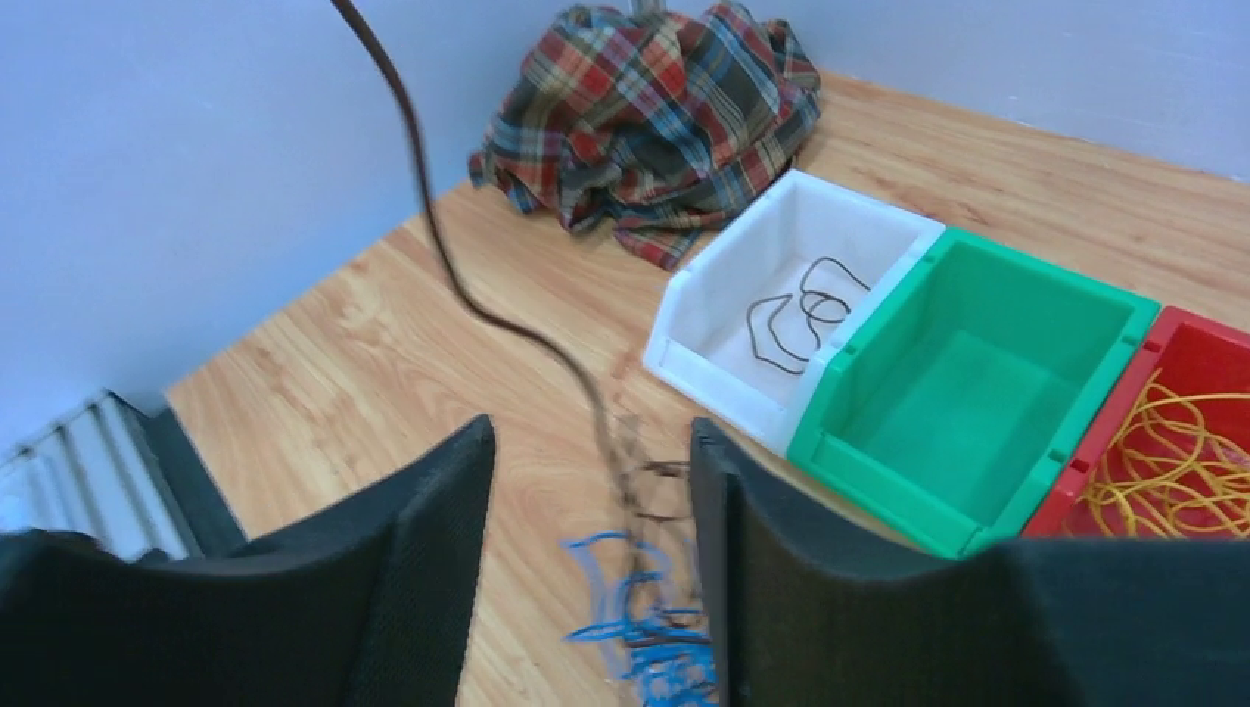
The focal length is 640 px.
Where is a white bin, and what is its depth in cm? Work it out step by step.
Location: (814, 221)
Edge pixels: (701, 404), (851, 191)
Apparent size = sqrt((851 - 701)^2 + (404 - 191)^2) = 261 px
Actual size ≈ 18.6 cm
Distance = focal length * actual size / apparent size = 640 * 18.6 / 261 = 45.6 cm
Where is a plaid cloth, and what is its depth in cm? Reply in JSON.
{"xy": [653, 124], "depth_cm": 54.1}
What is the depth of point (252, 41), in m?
0.530
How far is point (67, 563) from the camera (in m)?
0.036
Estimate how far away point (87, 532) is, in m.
0.487
